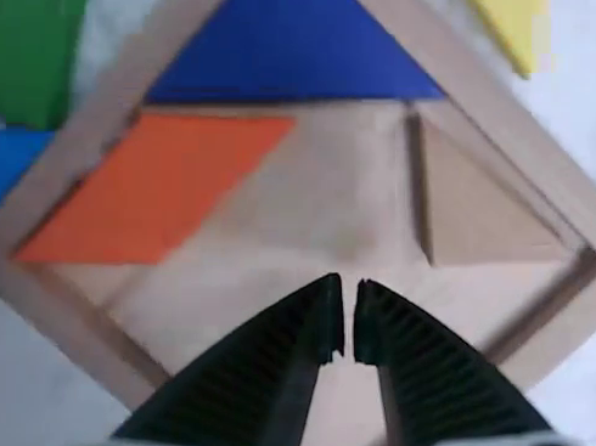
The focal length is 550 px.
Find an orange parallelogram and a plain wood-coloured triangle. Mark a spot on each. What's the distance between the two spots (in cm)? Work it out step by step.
Orange parallelogram: at (155, 185), depth ≈ 13.0 cm
Plain wood-coloured triangle: at (477, 210), depth ≈ 13.1 cm
Difference across the image ≈ 7.6 cm
Depth difference = 13.1 - 13.0 = 0.1 cm
Distance = sqrt(difference across the image^2 + depth difference^2) = sqrt(7.6^2 + 0.1^2) = 7.6 cm
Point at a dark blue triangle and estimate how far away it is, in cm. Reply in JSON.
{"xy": [290, 38], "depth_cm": 12.1}
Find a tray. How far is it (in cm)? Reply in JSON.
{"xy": [537, 159], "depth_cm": 12.6}
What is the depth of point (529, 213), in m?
0.13
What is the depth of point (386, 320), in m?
0.11
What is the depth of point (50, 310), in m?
0.14
